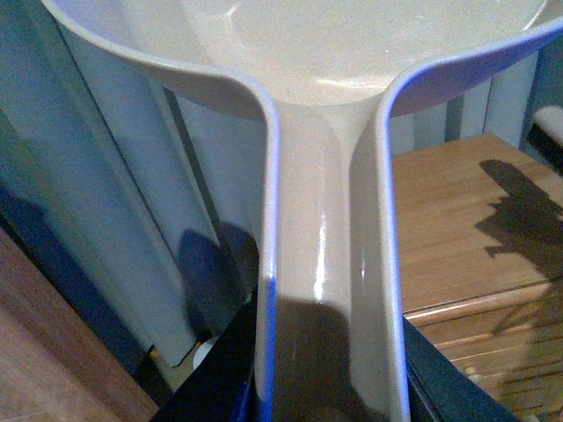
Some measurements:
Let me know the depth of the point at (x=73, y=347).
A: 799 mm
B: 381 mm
B
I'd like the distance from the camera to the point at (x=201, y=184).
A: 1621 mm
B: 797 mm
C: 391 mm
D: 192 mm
B
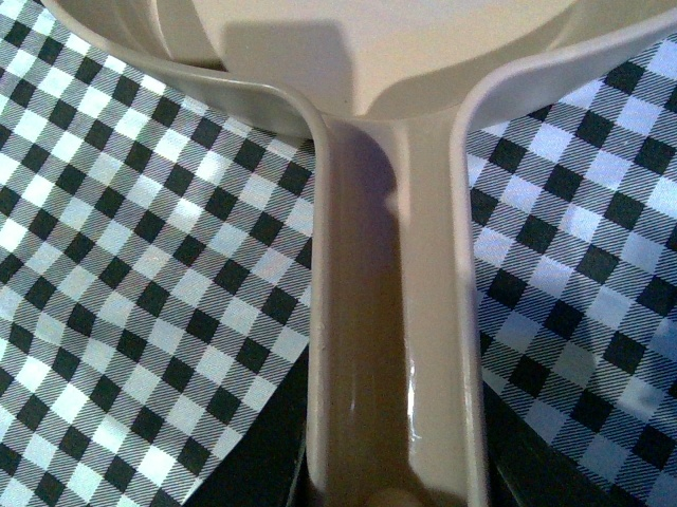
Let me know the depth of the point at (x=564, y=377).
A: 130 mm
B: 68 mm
A
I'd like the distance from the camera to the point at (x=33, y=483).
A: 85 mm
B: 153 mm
B
